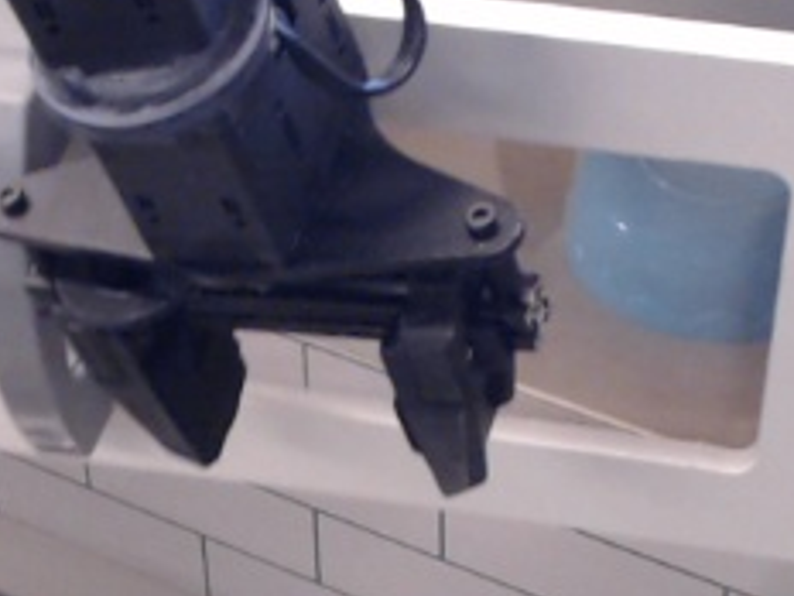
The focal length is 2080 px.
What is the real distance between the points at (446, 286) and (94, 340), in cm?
7.3
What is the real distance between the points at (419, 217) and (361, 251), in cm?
1.1
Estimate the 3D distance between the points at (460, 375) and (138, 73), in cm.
7.9
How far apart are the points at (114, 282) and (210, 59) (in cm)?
7.8
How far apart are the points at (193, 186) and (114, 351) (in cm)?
5.5
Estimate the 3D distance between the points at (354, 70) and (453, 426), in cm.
6.6
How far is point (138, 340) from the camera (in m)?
0.391
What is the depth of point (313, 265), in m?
0.354
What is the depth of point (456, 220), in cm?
34.9
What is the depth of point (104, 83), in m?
0.323
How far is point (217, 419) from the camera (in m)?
0.424
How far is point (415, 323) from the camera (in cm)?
35.9
